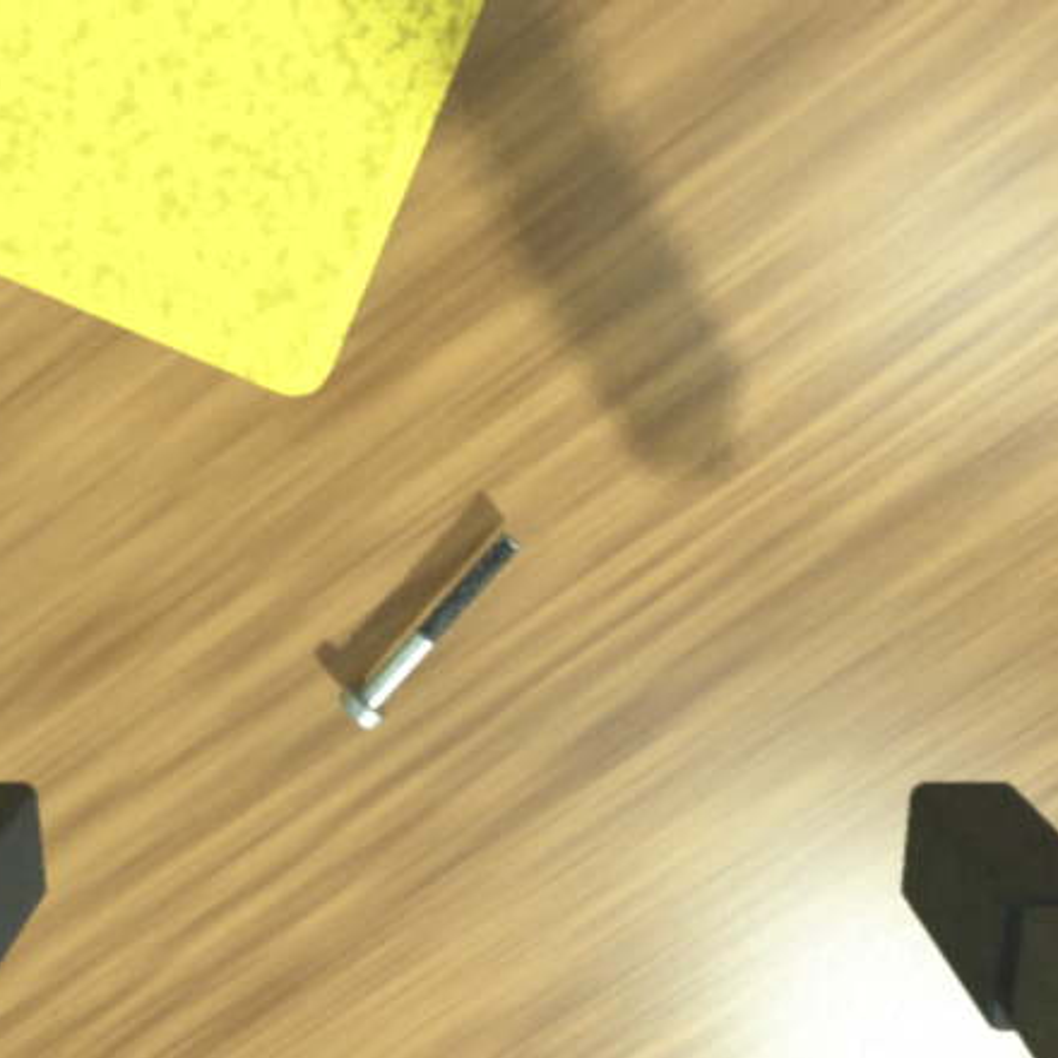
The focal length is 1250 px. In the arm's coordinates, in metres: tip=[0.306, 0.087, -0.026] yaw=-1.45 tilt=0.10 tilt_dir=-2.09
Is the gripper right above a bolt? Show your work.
Bolt: at (426, 636)
Going straight down, the gripper lands at: (453, 718)
Gap right in the image ≈ -0.003 m
Gap up in the image ≈ 0.011 m
Image right, in the arm's axes = (cos(yaw), sin(yaw)) = (cos(-1.45), sin(-1.45)) = (0.121, -0.993)
Image up, in the arm's axes = (-sin(yaw), cos(yaw)) = (0.993, 0.121)
Move = gap right × image right + gap up × image up = -0.003 × (0.121, -0.993) + 0.011 × (0.993, 0.121) = (0.011, 0.004) m
New position = tip + move = (0.306, 0.087) + (0.011, 0.004) = (0.317, 0.091) m
Distance to move = √(0.011² + 0.004²) = 0.012 m
Lined up (within 0.02 m)? 0.012 < 0.02, so yes
